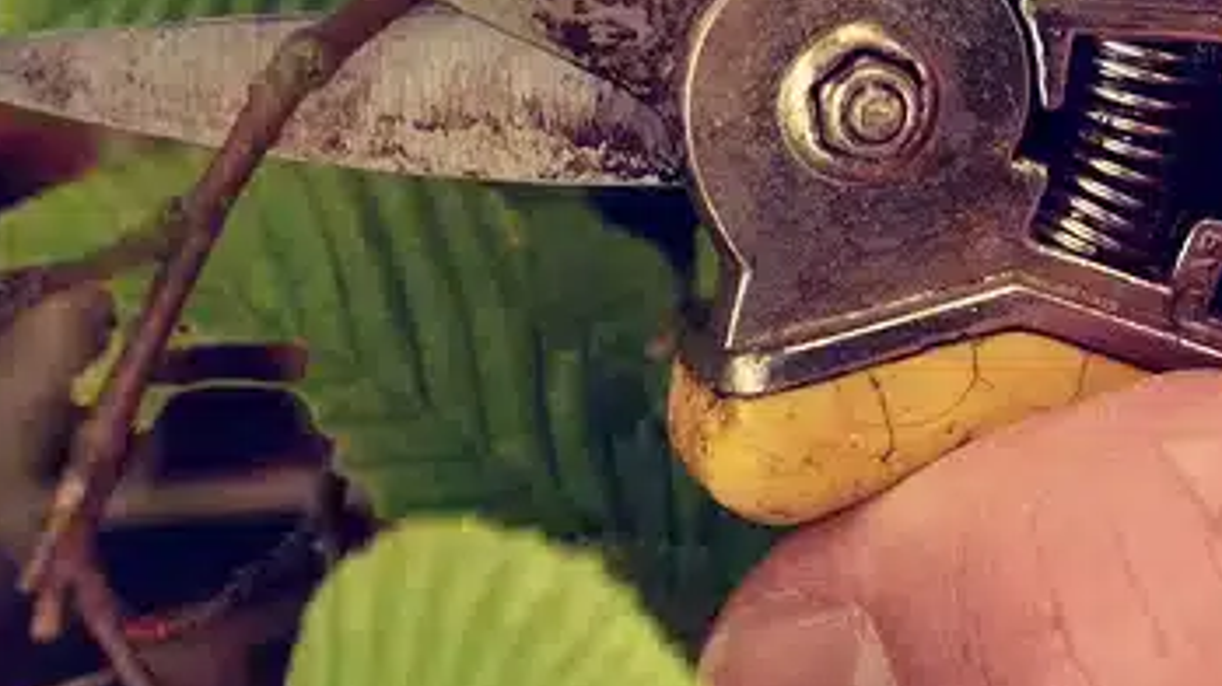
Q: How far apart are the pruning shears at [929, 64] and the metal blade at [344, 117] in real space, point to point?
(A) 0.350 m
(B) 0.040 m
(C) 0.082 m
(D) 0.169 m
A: B
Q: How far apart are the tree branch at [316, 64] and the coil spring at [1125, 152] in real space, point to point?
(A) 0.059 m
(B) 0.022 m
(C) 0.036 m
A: A
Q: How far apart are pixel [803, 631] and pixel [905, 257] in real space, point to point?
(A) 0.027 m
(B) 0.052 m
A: A
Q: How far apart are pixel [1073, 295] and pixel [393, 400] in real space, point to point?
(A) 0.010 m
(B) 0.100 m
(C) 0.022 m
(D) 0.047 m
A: D
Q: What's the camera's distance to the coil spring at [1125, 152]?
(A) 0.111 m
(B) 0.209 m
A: B
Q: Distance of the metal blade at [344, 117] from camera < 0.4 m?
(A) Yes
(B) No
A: A
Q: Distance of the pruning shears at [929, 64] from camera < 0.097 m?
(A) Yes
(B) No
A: B
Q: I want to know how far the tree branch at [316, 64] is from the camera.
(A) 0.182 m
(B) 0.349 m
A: A
